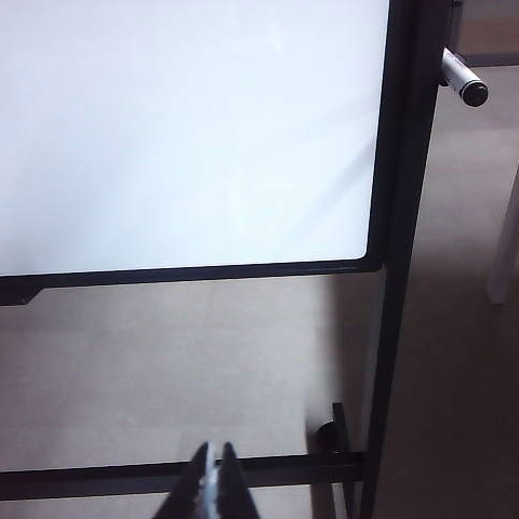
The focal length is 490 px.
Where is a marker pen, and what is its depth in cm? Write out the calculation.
Pixel: (463, 81)
Opposite edges: (442, 62), (485, 102)
Apparent span = √((485 − 442)² + (102 − 62)²) = 59 px
Actual span ≈ 4.2 cm
Depth = focal length × actual span ÷ apparent span = 490 × 4.2 ÷ 59 = 34.9 cm
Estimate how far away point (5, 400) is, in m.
1.25
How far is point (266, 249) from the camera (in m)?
0.45
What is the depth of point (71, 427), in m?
1.17
